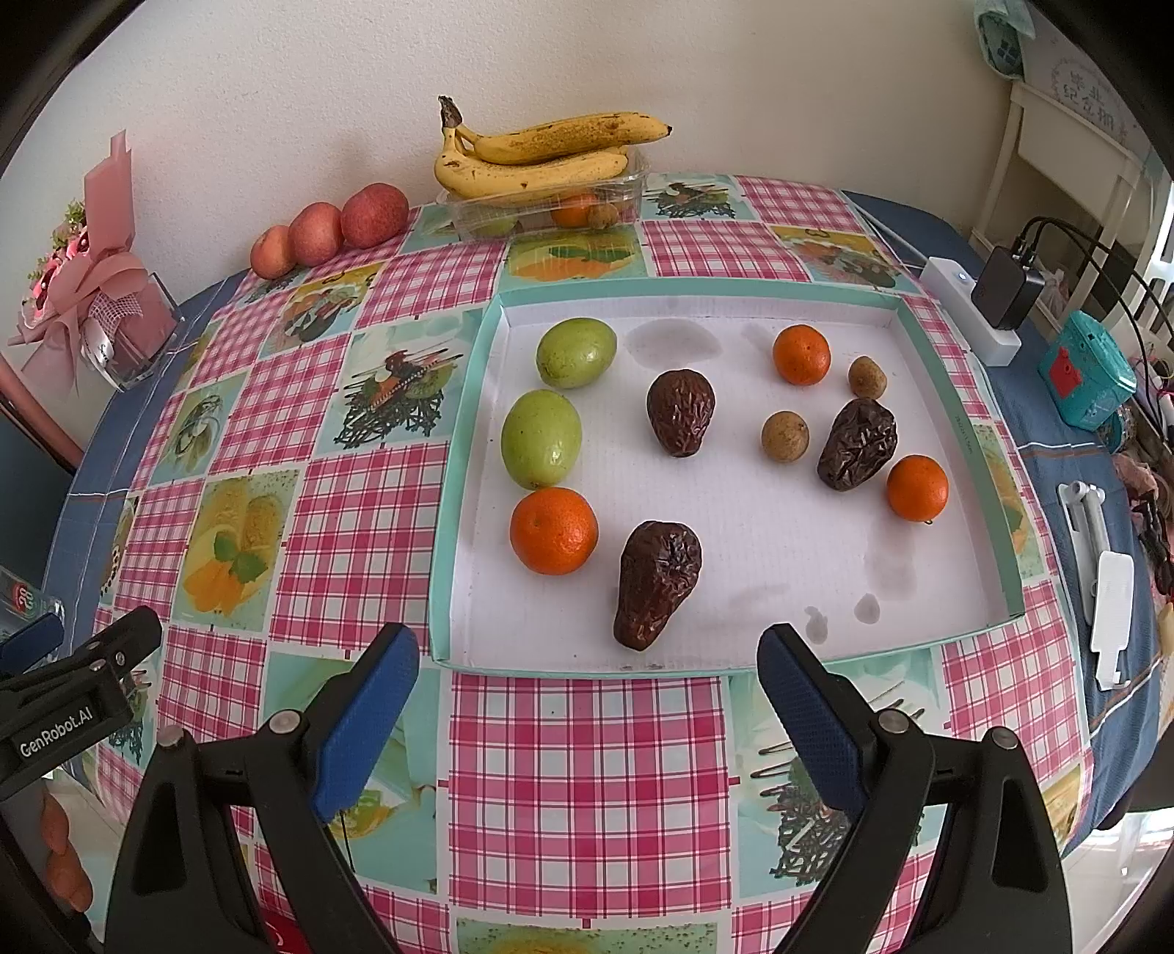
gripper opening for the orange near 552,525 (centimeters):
3.7
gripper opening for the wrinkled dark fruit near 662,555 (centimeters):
2.9
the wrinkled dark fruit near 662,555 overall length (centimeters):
4.8
